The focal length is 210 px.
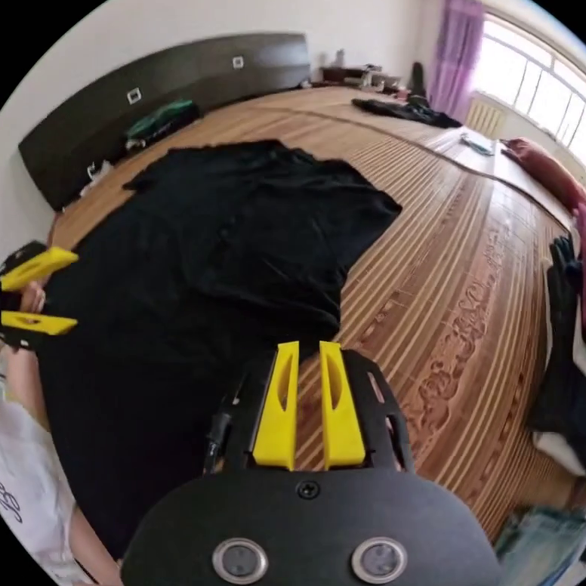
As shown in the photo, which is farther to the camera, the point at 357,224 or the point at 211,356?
the point at 357,224

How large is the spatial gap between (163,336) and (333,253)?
261 millimetres

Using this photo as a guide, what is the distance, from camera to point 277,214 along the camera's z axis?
14.00 inches

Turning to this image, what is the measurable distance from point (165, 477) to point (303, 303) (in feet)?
0.881

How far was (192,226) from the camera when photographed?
1.224 feet

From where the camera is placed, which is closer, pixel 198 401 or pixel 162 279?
pixel 198 401

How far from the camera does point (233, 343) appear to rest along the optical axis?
0.239 meters

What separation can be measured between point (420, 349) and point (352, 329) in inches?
3.21

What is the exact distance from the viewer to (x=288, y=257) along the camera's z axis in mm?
301

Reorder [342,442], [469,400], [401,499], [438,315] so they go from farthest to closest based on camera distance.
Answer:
1. [438,315]
2. [469,400]
3. [342,442]
4. [401,499]

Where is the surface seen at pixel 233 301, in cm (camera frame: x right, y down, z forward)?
(-7.7, 1.0, 27.1)

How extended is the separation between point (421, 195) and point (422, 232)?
0.413 feet

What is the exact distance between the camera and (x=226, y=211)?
383 millimetres

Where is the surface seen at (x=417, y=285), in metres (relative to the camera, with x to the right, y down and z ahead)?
(0.163, -0.013, 0.252)

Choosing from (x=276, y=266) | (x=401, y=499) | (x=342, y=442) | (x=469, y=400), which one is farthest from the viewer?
(x=276, y=266)

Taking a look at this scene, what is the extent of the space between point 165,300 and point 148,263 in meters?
0.104

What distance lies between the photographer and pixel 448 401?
160 mm

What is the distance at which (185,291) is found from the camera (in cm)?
29.0

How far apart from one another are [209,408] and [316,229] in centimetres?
28.6

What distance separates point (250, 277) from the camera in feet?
0.946

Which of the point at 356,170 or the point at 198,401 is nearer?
the point at 198,401

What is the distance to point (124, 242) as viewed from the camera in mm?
376

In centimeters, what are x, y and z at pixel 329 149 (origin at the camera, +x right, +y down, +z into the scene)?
(8.9, -37.9, 48.9)
